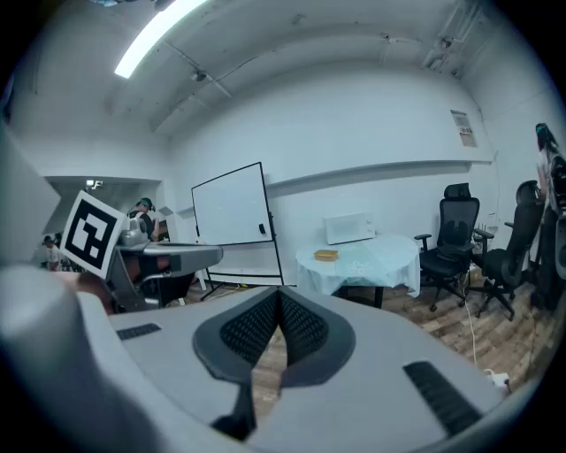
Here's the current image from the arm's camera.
Which object lies further away from the lens, pixel (312, 162) or the container @ (326, 256)? Answer in a sentence.
=> Of pixel (312, 162) and the container @ (326, 256), the one sitting further away is pixel (312, 162).
What's the range from the camera to pixel (318, 218)? Tell me briefly.
=> The depth at pixel (318, 218) is 158 centimeters.
Tell me if pixel (260, 125) is nearer to the camera than 210 centimeters. (Y/N)
=> Y
From the camera's point of view, is pixel (338, 288) more than 40 centimeters away? (Y/N)
=> Y
Determine the distance from the container @ (326, 256) to pixel (271, 208). Answer in a sentence.
=> Measured point to point, the container @ (326, 256) and pixel (271, 208) are 107 centimeters apart.
